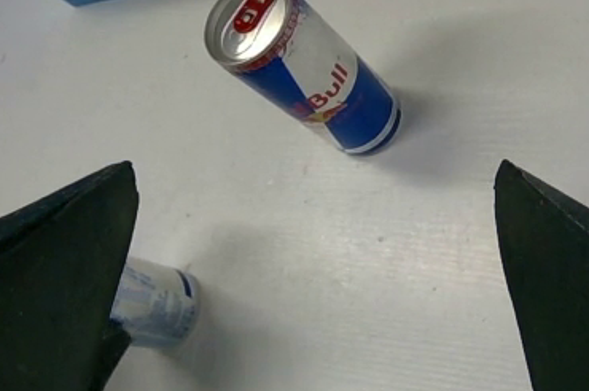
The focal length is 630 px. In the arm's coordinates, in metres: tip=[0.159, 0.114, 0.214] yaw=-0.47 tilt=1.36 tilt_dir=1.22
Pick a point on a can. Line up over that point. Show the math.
Can: pixel (266, 35)
Going straight down, the gripper lands at: (533, 305)
Gap right in the picture ≈ -0.080 m
Gap up in the picture ≈ 0.111 m
Picture right, in the arm's axes = (cos(yaw), sin(yaw)) = (cos(-0.47), sin(-0.47)) = (0.892, -0.453)
Picture up, in the arm's axes = (-sin(yaw), cos(yaw)) = (0.453, 0.892)
Move = gap right × picture right + gap up × picture up = -0.080 × (0.892, -0.453) + 0.111 × (0.453, 0.892) = (-0.021, 0.135) m
Target = tip + move = (0.159, 0.114) + (-0.021, 0.135) = (0.138, 0.249) m
Distance to move = √((-0.021)² + 0.135²) = 0.137 m
Already lined up (within 0.02 m)? 0.137 ≥ 0.02, so no
